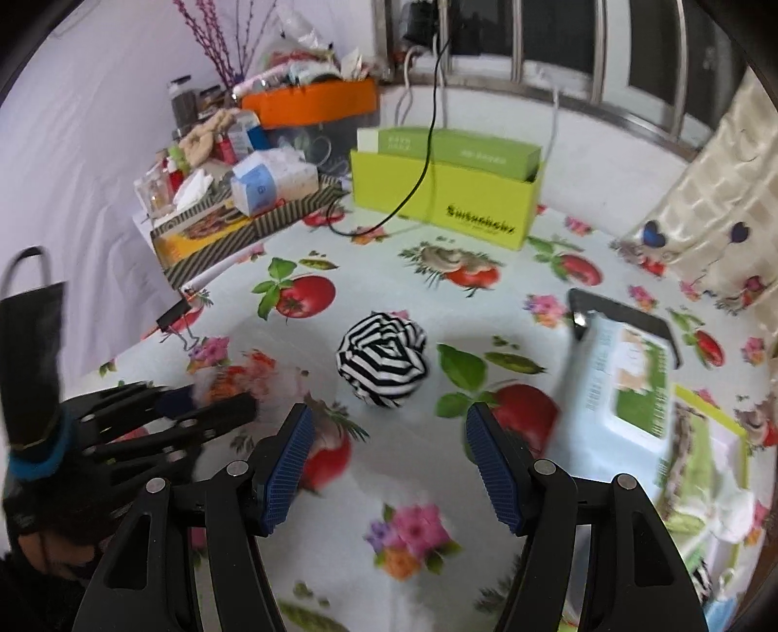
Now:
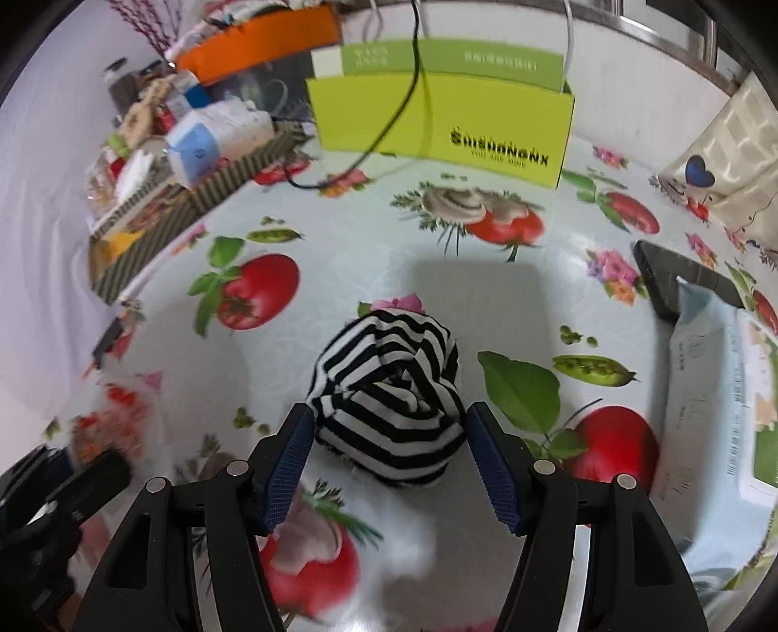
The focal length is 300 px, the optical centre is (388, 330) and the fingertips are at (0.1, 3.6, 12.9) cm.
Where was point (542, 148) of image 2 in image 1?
[510, 221]
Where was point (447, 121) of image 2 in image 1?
[446, 198]
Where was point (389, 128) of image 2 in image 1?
[405, 198]
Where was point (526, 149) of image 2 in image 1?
[499, 222]
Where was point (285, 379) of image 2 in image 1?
[321, 348]
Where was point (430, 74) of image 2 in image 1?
[437, 162]
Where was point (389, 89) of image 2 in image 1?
[408, 170]
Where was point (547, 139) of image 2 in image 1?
[513, 215]
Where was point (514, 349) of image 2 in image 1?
[461, 345]
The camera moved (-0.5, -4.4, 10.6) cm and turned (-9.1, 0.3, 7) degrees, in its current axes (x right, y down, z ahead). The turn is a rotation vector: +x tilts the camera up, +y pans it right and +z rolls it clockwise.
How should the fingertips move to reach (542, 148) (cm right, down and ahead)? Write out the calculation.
In image 1: (510, 221)
Lens distortion: too large to triangulate
Depth by eye ≈ 19.5 cm
Right of the camera ≈ 13.1 cm
Down from the camera ≈ -15.5 cm
From the fingertips = (right, down, depth) − fingertips = (13.1, -15.5, 19.5) − (0.1, 3.6, 12.9) = (13.0, -19.1, 6.6) cm
Would closing now pinch that exact spot? no
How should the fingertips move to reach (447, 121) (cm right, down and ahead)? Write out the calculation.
In image 1: (446, 198)
Lens distortion: too large to triangulate
Depth by eye ≈ 21.6 cm
Right of the camera ≈ 5.3 cm
Down from the camera ≈ -18.6 cm
From the fingertips = (right, down, depth) − fingertips = (5.3, -18.6, 21.6) − (0.1, 3.6, 12.9) = (5.2, -22.2, 8.7) cm
Would closing now pinch that exact spot? no
